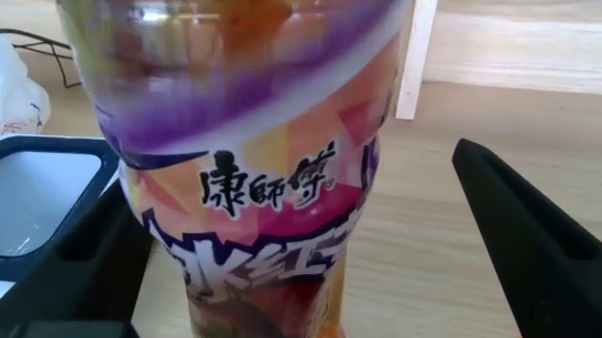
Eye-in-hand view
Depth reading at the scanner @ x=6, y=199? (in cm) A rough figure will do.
Depth: 18 centimeters.

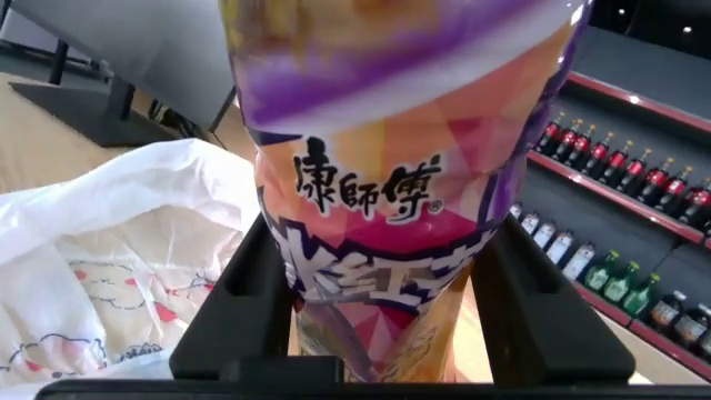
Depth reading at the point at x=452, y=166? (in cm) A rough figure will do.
Depth: 6 centimeters.

